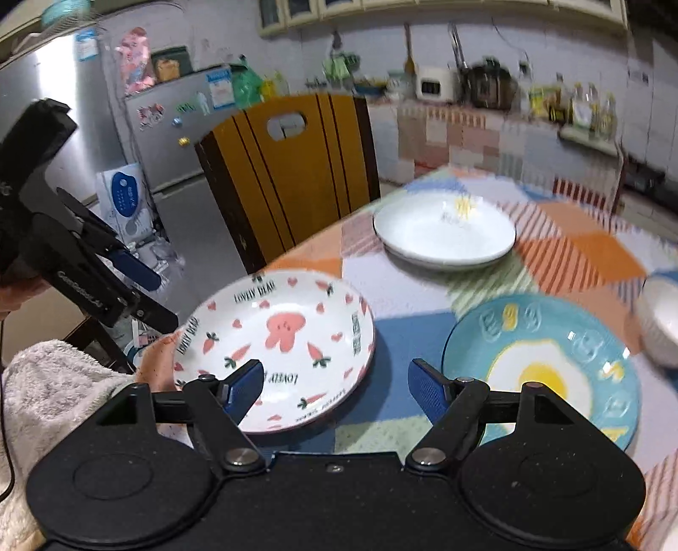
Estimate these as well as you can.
What's the depth to point <432, 203> (inches)? Answer in a sentence.
It's about 18.8 inches away.
What's the camera depth reading for point <463, 365> (inches)? Tell me briefly.
Approximately 10.1 inches.
Tell me how far it is between point <463, 365> and point <221, 138>. (Unit: inches) Answer in a sentence.
My estimate is 20.6 inches.
Could you estimate how far point <265, 106> is from the camera (inches)? Answer in a sentence.
It's roughly 21.4 inches from the lens.
Is the camera closer to point <570, 262> than to point <322, 35>? Write 1 for yes and 0 for no.
1
